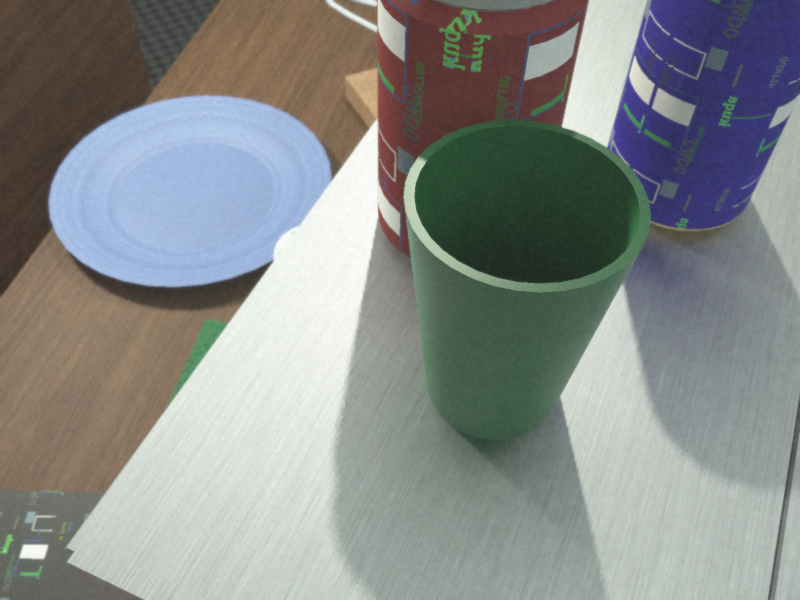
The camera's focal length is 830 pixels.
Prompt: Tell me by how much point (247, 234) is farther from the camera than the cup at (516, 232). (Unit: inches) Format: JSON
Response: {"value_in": 18.6}

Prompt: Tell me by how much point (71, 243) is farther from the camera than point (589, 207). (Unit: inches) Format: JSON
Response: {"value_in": 18.3}

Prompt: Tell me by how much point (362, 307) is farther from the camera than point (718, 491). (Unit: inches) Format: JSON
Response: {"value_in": 1.9}

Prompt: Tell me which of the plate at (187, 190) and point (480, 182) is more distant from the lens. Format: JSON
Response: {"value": "plate at (187, 190)"}

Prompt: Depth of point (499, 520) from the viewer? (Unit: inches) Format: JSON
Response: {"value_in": 10.8}

